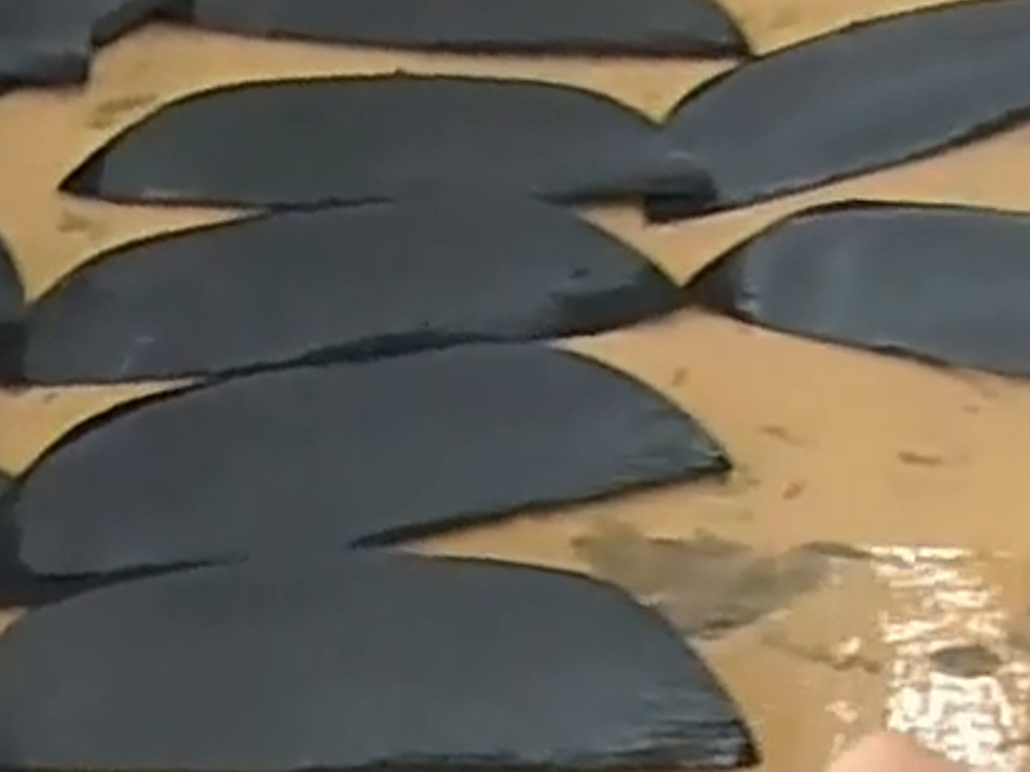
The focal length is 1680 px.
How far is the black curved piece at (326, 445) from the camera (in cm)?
33.7
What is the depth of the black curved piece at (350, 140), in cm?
39.7
